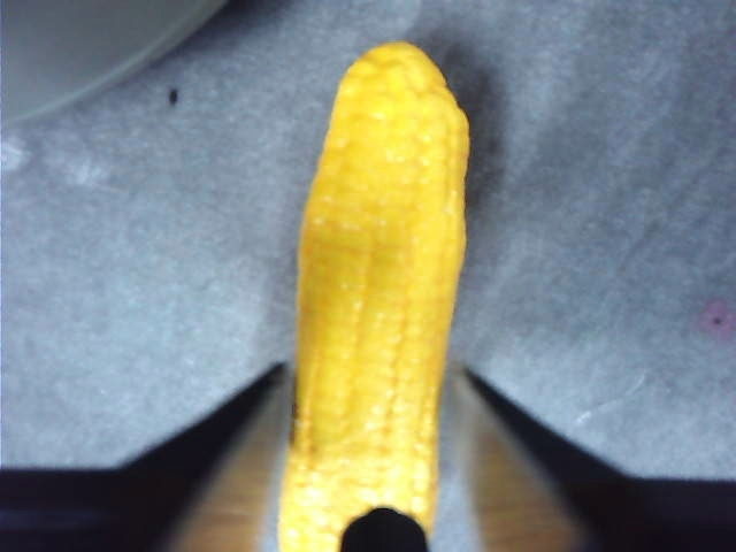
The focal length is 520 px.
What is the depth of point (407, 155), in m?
0.11
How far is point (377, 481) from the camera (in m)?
0.12
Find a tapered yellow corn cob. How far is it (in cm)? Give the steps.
Position in the image: (382, 250)
Edge pixels: (298, 293), (452, 305)
Size in the image = √((452 − 298)² + (305 − 293)²) = 154 px
Real size ≈ 3.5 cm
Depth = focal length × real size / size in the image = 520 × 3.5 / 154 = 11.8 cm
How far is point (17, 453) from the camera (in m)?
0.18
